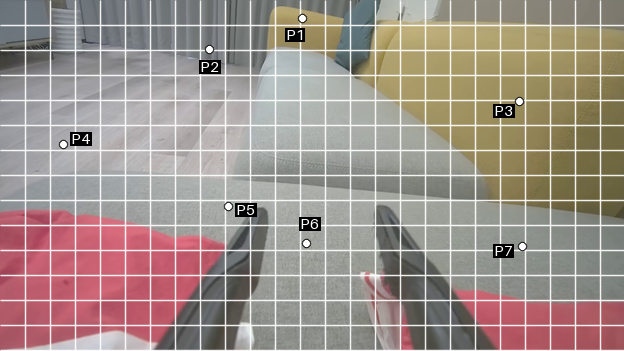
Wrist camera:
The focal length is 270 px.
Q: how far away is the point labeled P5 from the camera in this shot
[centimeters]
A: 29.3
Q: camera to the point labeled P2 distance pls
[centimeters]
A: 327.0
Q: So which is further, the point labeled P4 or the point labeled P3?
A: point labeled P4
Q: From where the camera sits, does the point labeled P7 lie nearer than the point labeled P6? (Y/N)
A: N
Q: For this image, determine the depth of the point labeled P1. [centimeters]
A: 244.8
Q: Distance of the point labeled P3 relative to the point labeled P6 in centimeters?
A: 63.1
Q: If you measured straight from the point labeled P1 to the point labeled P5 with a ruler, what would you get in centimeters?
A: 257.5
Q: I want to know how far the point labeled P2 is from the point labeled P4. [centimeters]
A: 258.4
